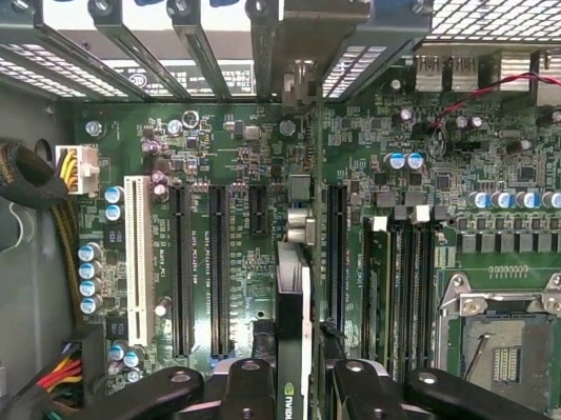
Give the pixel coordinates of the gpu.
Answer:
(293, 337)

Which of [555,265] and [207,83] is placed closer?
[207,83]

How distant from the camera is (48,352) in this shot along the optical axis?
0.654 ft

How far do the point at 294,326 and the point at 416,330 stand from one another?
117mm

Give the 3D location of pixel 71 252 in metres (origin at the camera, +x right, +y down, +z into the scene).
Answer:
(-0.108, 0.022, 0.212)

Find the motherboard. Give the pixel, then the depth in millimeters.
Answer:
(215, 221), 217 millimeters

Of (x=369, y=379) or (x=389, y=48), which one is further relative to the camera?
(x=389, y=48)

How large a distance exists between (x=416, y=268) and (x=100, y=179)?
17.3 cm

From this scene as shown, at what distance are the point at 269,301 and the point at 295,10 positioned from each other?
15.5 centimetres

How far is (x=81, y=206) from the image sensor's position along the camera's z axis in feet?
0.704

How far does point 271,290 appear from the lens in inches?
8.74

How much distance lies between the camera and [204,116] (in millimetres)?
215

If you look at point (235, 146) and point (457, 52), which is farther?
point (235, 146)

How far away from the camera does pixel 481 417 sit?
0.272 ft

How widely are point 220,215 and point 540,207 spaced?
0.566 ft

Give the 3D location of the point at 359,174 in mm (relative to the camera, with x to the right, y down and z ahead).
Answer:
(42, -19, 219)

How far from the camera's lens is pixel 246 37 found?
12.1 centimetres

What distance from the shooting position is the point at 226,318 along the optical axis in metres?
0.222

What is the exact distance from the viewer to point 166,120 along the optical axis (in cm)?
21.4
